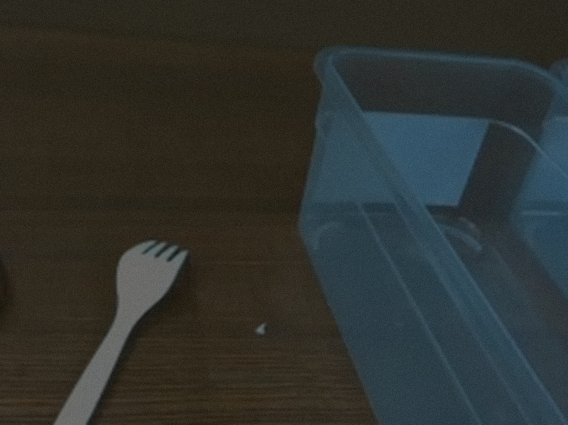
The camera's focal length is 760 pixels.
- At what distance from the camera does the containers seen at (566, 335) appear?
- Maybe 390 millimeters.
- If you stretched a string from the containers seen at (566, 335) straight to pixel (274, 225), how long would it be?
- Around 159 millimeters.
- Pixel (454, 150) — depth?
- Approximately 429 millimeters.
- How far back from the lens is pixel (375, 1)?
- It's about 625 millimeters away.
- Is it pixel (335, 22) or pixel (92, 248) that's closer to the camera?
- Pixel (92, 248) sits closer.
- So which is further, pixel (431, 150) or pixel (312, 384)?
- I think pixel (431, 150).
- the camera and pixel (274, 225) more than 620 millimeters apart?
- No
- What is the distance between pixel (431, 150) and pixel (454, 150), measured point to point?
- Somewhere around 14 millimeters.
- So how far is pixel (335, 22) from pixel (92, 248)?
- ~338 millimeters
